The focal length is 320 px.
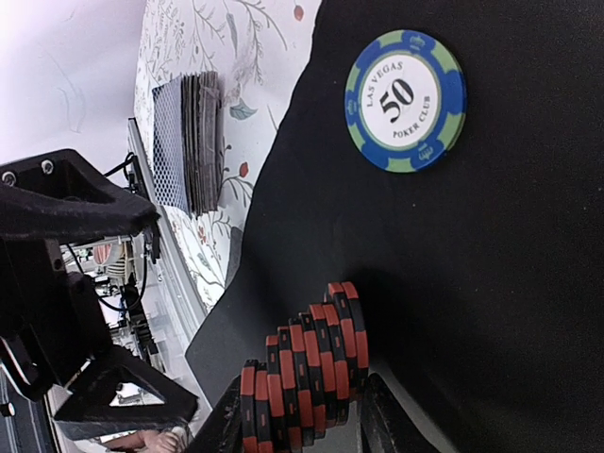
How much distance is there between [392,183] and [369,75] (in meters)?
0.032

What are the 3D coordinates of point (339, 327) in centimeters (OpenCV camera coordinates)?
(0.9, 2.7, 8.3)

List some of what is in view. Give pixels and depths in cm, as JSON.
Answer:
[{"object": "floral cloth", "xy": [274, 38], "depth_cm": 12.6}]

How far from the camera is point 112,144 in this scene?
1.843ft

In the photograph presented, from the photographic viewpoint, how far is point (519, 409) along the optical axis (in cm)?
6.0

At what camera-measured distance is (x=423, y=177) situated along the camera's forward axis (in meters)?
0.079

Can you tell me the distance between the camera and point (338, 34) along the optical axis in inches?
3.67

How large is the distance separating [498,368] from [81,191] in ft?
0.519

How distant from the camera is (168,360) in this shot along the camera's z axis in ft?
1.891

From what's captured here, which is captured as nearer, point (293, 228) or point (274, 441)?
point (274, 441)

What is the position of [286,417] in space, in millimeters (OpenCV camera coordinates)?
(-4, 48, 71)

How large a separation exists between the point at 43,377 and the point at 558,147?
0.225 metres

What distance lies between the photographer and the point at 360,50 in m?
0.088

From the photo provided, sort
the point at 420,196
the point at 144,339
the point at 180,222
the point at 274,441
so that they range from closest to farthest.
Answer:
the point at 274,441 < the point at 420,196 < the point at 180,222 < the point at 144,339

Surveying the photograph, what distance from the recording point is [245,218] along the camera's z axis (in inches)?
6.76

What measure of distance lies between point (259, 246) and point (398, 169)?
89 millimetres

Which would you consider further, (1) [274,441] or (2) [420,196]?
(2) [420,196]

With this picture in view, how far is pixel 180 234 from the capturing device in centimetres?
29.8
